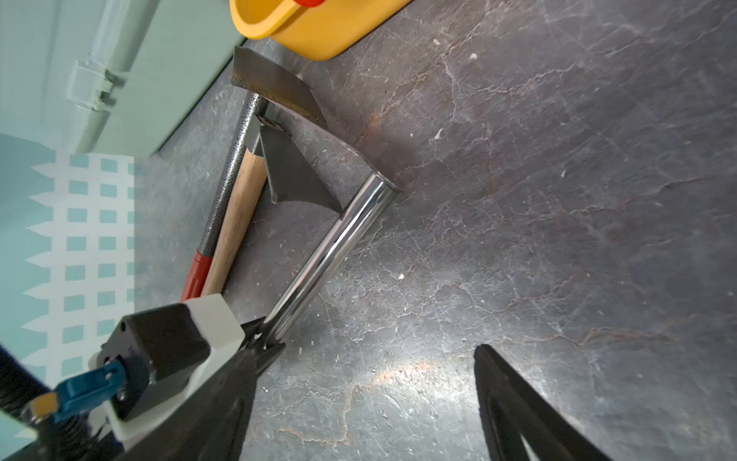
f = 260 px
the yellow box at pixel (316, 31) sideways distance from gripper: 0.035 metres left
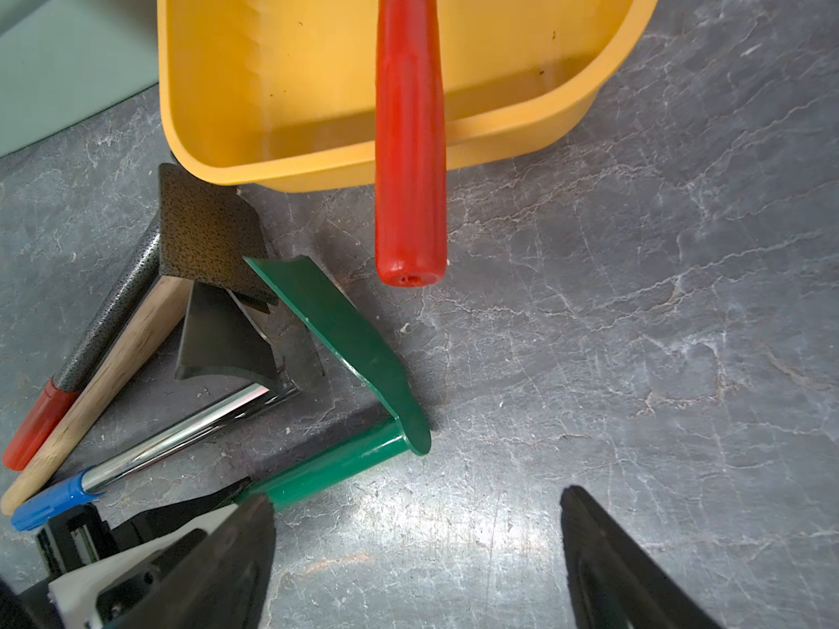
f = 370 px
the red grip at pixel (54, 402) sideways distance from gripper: 0.317 metres left
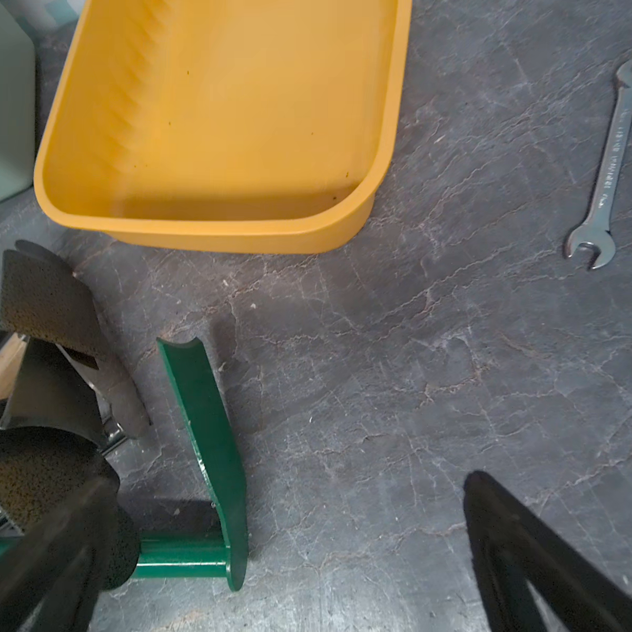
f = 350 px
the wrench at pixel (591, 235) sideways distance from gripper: 0.181 metres right
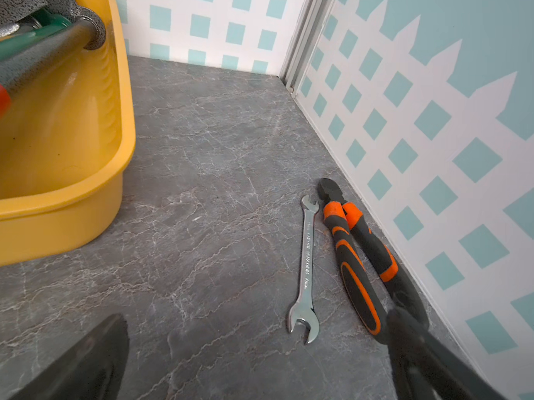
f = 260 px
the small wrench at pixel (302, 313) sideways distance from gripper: 0.036 metres right
